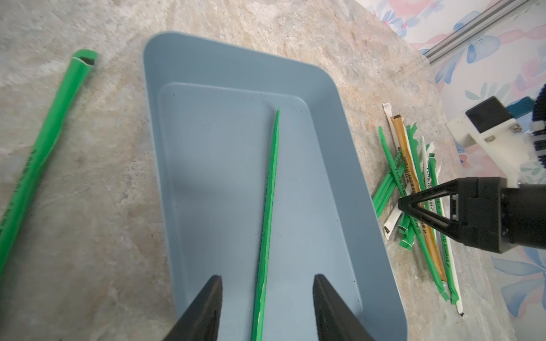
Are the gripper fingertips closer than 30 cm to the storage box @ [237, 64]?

yes

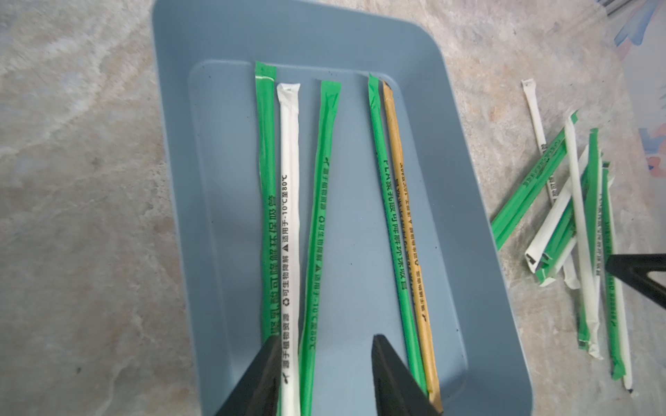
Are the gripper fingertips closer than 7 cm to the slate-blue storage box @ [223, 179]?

no

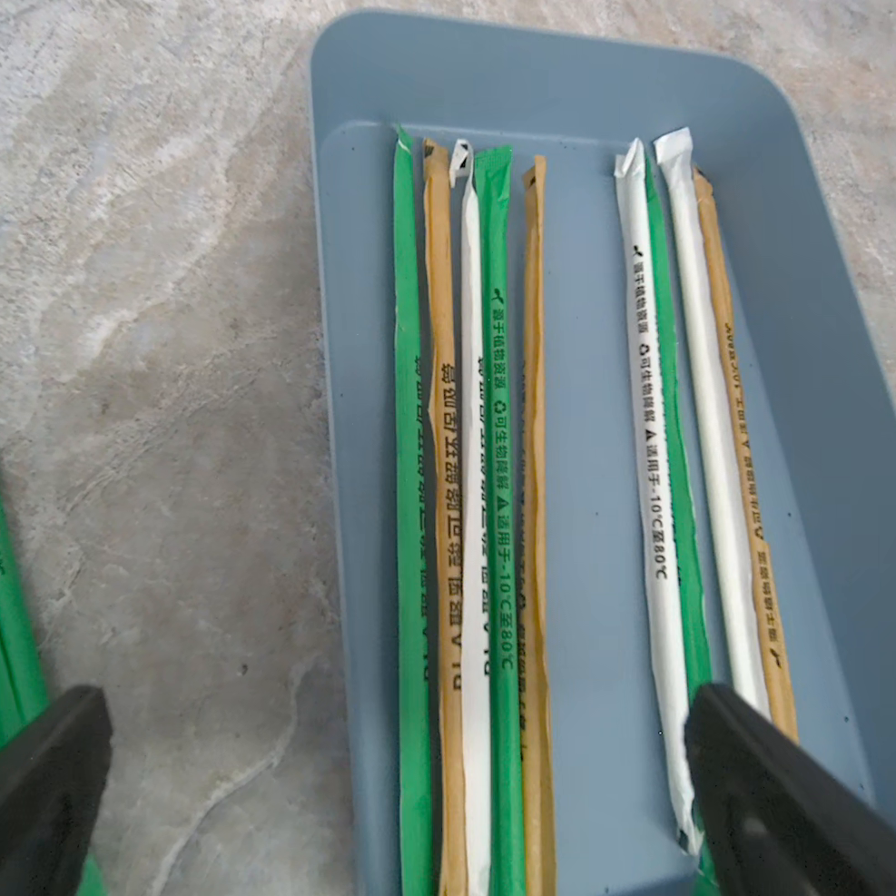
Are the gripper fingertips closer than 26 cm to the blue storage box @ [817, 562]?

yes

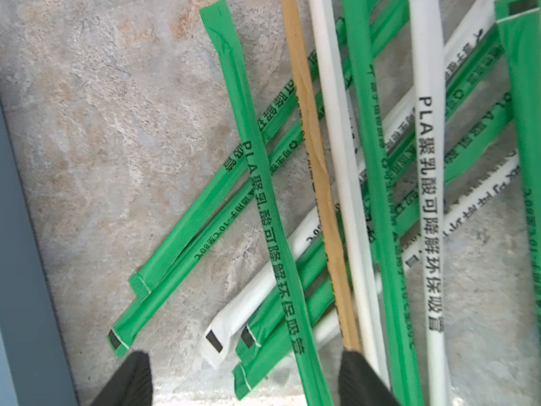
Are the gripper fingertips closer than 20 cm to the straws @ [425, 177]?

yes

